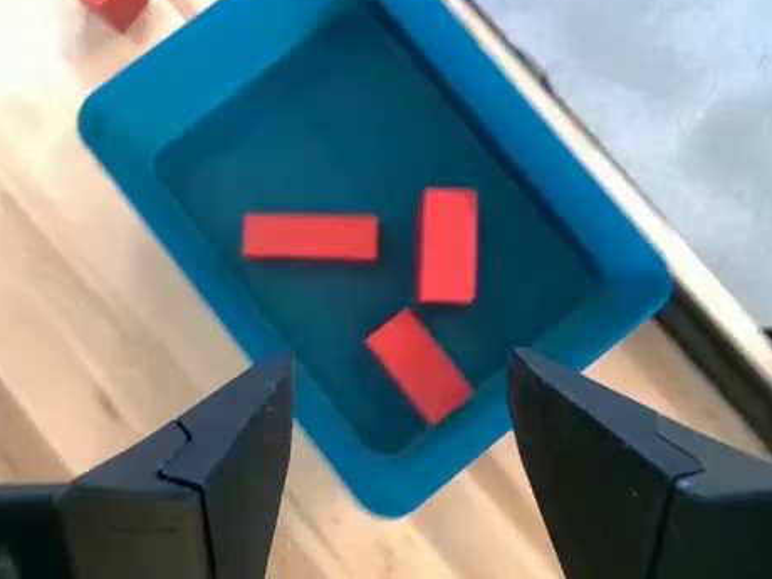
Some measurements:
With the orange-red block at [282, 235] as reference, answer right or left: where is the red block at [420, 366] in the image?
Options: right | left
right
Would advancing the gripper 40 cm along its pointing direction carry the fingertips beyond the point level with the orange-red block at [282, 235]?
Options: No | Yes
Yes
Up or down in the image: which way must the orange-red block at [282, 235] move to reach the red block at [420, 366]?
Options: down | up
down
